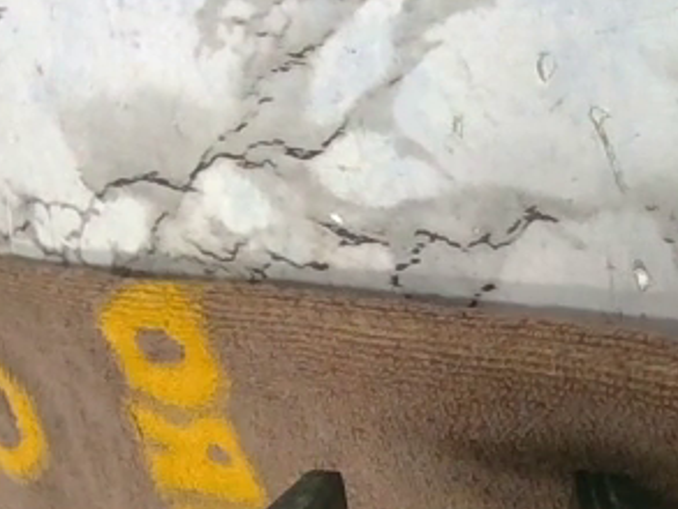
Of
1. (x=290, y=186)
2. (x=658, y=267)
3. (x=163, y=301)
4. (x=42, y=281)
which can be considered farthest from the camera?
(x=42, y=281)

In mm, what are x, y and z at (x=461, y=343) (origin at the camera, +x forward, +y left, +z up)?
(151, -19, -14)

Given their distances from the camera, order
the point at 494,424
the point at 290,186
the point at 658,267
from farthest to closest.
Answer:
the point at 290,186 → the point at 494,424 → the point at 658,267

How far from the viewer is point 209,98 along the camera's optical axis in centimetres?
19.3

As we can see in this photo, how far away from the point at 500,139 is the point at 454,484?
0.057 m

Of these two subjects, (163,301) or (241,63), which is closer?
(241,63)

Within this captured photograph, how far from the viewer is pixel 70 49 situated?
224 millimetres

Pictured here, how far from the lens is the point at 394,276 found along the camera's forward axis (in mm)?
169

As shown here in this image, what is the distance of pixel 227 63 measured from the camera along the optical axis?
0.611 ft

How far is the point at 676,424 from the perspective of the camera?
12.4 cm

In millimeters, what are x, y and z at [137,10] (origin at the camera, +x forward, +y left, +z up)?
(202, 36, 45)

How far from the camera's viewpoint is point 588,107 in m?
0.132

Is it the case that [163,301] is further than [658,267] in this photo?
Yes

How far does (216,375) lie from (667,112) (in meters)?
0.111

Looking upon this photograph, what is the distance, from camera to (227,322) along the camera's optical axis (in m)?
0.194

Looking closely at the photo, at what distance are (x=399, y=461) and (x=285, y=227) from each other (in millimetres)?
48

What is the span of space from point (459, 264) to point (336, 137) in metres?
0.031

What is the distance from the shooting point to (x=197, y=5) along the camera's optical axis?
0.188 meters

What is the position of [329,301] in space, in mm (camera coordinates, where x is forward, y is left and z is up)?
(174, 1, -8)

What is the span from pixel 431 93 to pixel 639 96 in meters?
0.036

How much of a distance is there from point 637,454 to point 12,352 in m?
0.183

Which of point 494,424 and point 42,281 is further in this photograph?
point 42,281

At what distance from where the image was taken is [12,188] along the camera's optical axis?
26.3 centimetres
